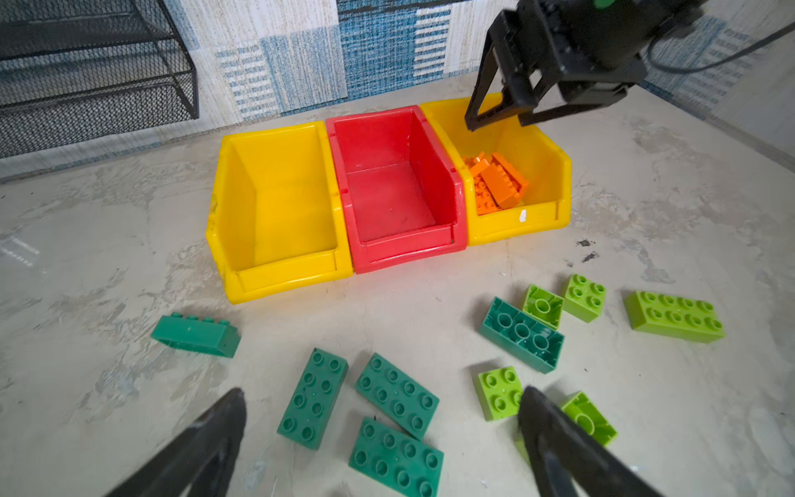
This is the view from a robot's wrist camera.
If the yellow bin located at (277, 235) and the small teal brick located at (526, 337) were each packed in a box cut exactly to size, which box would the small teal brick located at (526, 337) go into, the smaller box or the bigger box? The smaller box
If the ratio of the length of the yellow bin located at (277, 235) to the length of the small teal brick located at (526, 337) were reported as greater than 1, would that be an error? No
